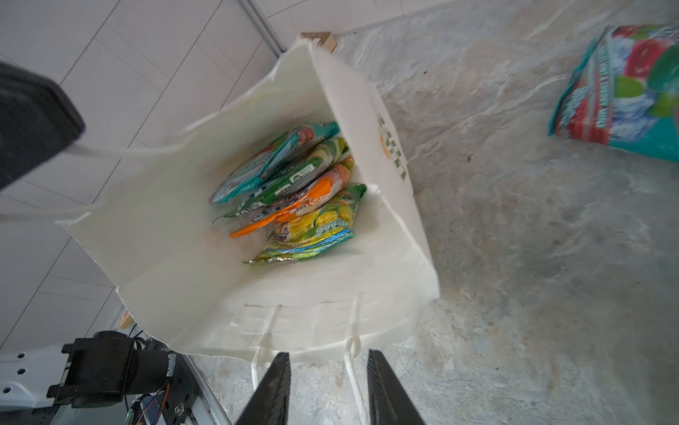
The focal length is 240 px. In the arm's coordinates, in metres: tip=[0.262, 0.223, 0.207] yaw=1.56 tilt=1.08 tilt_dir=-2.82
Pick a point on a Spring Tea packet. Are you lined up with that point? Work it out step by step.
Spring Tea packet: pixel (291, 145)
Where the gripper would land if it went straight down: (424, 369)
Offset right in the picture: about -0.062 m
Offset up in the picture: about 0.187 m
Picture right, in the arm's axes = (cos(yaw), sin(yaw)) = (cos(1.56), sin(1.56)) = (0.011, 1.000)
Picture up, in the arm's axes = (-sin(yaw), cos(yaw)) = (-1.000, 0.011)
Move = offset right * picture right + offset up * picture up = -0.062 * (0.011, 1.000) + 0.187 * (-1.000, 0.011) = (-0.188, -0.060) m
Target = tip + move = (0.262, 0.223) + (-0.188, -0.060) = (0.074, 0.163) m
Distance to move = sqrt((-0.188)^2 + (-0.060)^2) = 0.197 m
Lined up (within 0.02 m)? 0.197 >= 0.02, so no
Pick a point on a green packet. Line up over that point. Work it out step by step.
Green packet: pixel (321, 229)
Where the gripper would land if it went straight down: (424, 369)
Offset right in the picture: about -0.061 m
Offset up in the picture: about 0.123 m
Picture right, in the arm's axes = (cos(yaw), sin(yaw)) = (cos(1.56), sin(1.56)) = (0.011, 1.000)
Picture up, in the arm's axes = (-sin(yaw), cos(yaw)) = (-1.000, 0.011)
Move = offset right * picture right + offset up * picture up = -0.061 * (0.011, 1.000) + 0.123 * (-1.000, 0.011) = (-0.124, -0.060) m
Target = tip + move = (0.262, 0.223) + (-0.124, -0.060) = (0.138, 0.163) m
Distance to move = sqrt((-0.124)^2 + (-0.060)^2) = 0.138 m
Lined up already (within 0.02 m)? 0.138 >= 0.02, so no
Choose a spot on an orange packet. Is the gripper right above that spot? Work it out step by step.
Orange packet: pixel (312, 197)
Where the gripper would land if it went straight down: (424, 369)
Offset right in the picture: about -0.062 m
Offset up in the picture: about 0.150 m
Picture right, in the arm's axes = (cos(yaw), sin(yaw)) = (cos(1.56), sin(1.56)) = (0.011, 1.000)
Picture up, in the arm's axes = (-sin(yaw), cos(yaw)) = (-1.000, 0.011)
Move = offset right * picture right + offset up * picture up = -0.062 * (0.011, 1.000) + 0.150 * (-1.000, 0.011) = (-0.151, -0.060) m
Target = tip + move = (0.262, 0.223) + (-0.151, -0.060) = (0.111, 0.163) m
Distance to move = sqrt((-0.151)^2 + (-0.060)^2) = 0.162 m
Lined up (within 0.02 m)? 0.162 >= 0.02, so no
